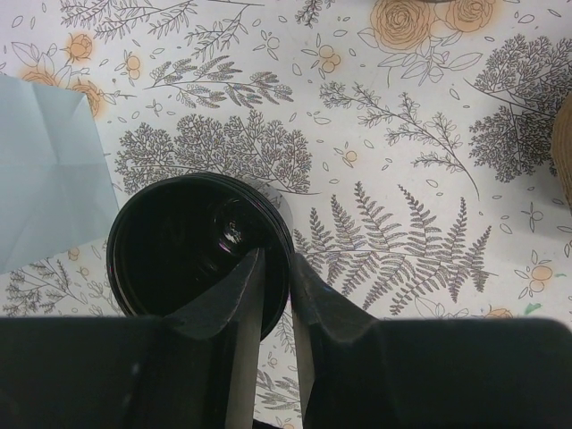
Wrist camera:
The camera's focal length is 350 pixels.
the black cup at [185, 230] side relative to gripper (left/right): left
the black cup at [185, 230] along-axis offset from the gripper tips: 53 millimetres
